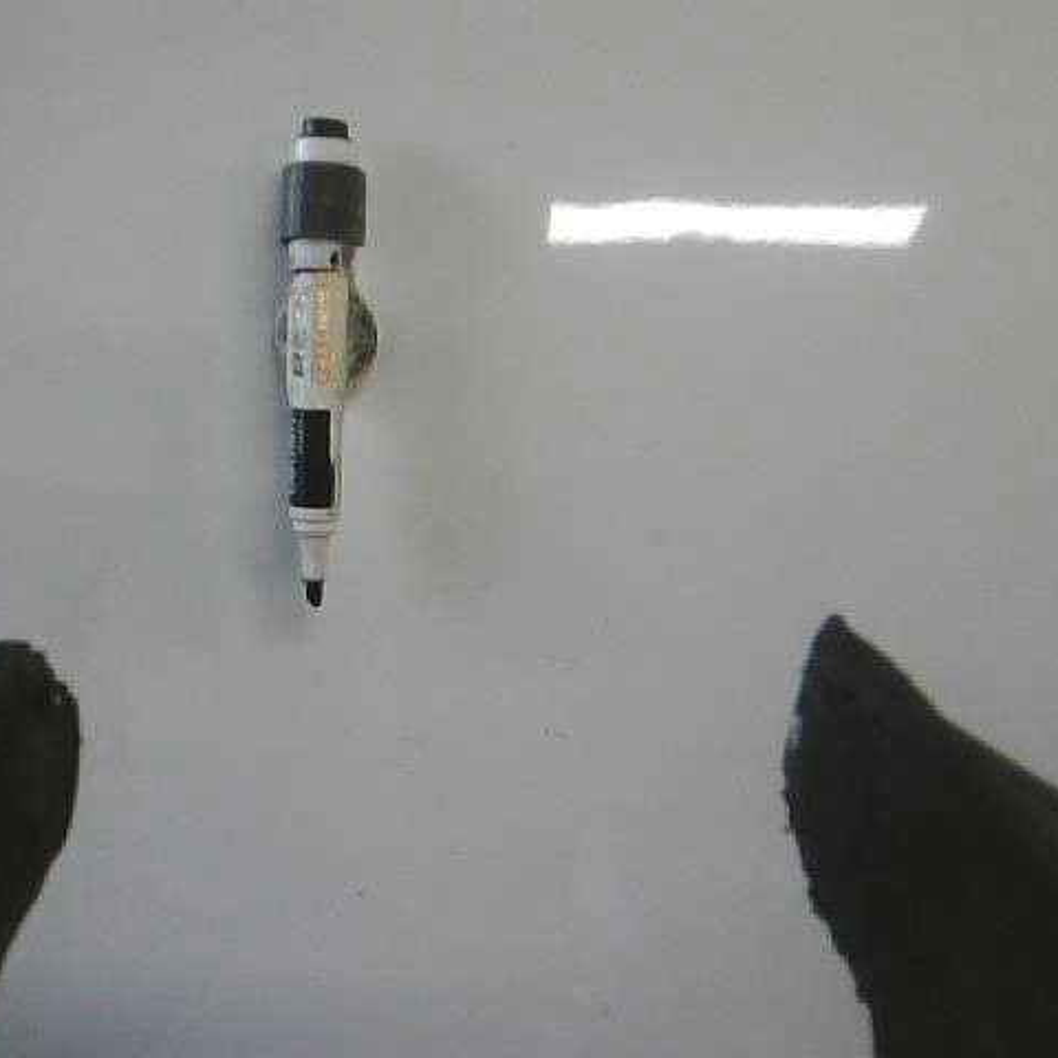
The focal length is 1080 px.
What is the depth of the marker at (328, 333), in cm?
30.6
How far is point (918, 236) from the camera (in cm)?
31.4
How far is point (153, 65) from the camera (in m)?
0.318
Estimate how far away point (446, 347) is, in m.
0.326
